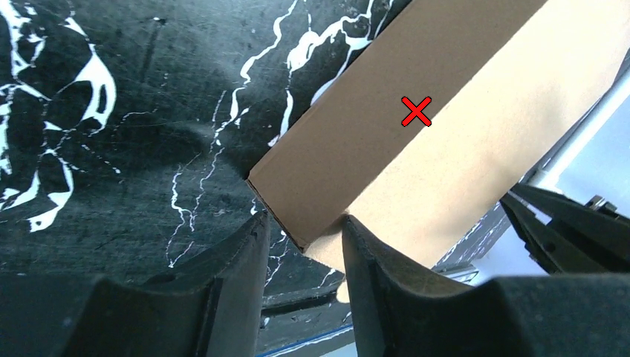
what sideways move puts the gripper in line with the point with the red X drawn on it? 5.1 centimetres right.
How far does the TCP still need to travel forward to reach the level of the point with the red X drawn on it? Approx. 3.6 centimetres.
